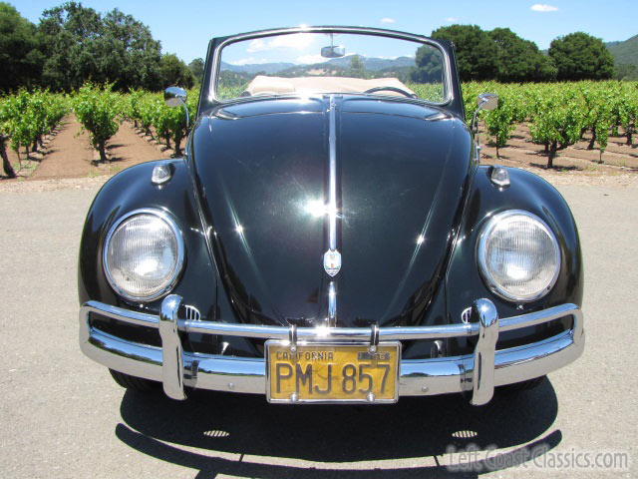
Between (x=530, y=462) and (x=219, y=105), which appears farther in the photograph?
(x=219, y=105)

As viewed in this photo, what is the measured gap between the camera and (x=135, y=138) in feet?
69.7

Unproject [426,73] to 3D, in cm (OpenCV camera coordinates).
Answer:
(69, -107, 363)

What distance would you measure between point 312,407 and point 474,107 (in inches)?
744

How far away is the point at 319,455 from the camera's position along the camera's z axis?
209cm

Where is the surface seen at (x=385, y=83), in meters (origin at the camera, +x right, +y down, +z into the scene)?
(0.43, -1.02, 3.67)

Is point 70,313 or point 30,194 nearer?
point 70,313

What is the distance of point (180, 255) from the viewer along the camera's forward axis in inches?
78.4

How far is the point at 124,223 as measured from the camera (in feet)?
6.66

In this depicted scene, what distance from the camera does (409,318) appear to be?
194cm

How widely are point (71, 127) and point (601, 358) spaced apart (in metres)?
28.2

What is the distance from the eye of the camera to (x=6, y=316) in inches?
138

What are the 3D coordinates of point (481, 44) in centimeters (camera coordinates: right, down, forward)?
(2121, -2536, 7319)

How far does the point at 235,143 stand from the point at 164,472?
4.33ft

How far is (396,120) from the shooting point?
2.62 m

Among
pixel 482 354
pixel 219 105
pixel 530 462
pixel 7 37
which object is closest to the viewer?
pixel 482 354

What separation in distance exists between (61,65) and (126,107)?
4446 cm

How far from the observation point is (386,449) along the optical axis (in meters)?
2.13

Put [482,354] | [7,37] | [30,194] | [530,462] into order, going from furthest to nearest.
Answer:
[7,37]
[30,194]
[530,462]
[482,354]

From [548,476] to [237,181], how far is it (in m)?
1.58

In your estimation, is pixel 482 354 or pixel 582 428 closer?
pixel 482 354

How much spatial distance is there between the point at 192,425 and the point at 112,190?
3.34ft

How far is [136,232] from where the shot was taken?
2004 mm
